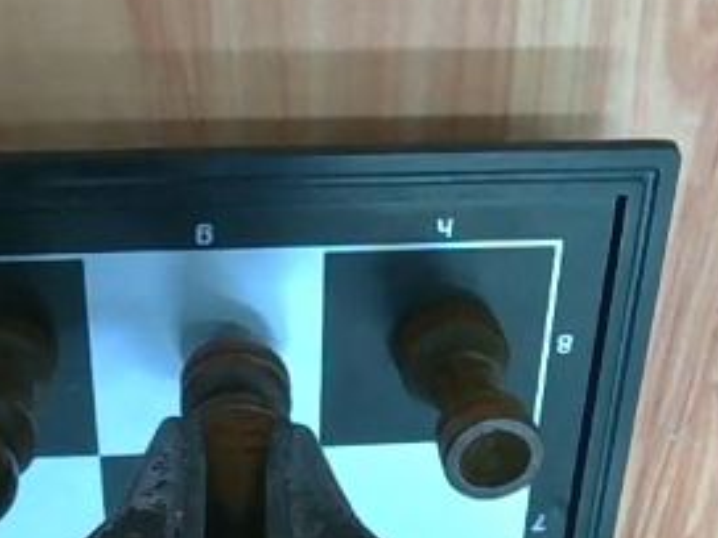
Q: Out of pixel column 685, row 354 and pixel column 650, row 3, which is closer in? Answer in a sentence.
A: Between pixel column 685, row 354 and pixel column 650, row 3, the one more in the foreground is pixel column 650, row 3.
Q: Quick one: depth of pixel column 479, row 457? Round it. Answer in a sentence.
A: The estimated depth of pixel column 479, row 457 from the camera is 6 inches.
Q: Estimate how far from the lens pixel column 204, row 125 is. Round it. Answer in a sentence.
A: In camera coordinates, pixel column 204, row 125 has a depth of 7 inches.
Q: So is pixel column 67, row 436 further from the camera than 20 inches, would you say?
A: No
Q: What's the camera depth reading for pixel column 558, row 193? Round it. Answer in a sentence.
A: Pixel column 558, row 193 appears at a camera distance of 7 inches.
Q: Estimate the camera's range to pixel column 265, row 209. Round it. Answer in a sentence.
A: Along the camera's viewing axis, pixel column 265, row 209 is 7 inches out.
Q: I'm wondering how far pixel column 558, row 193 is from pixel column 204, row 125. Round it. Answer in a sentence.
A: The segment joining pixel column 204, row 125 and pixel column 558, row 193 has a length of 2 inches.
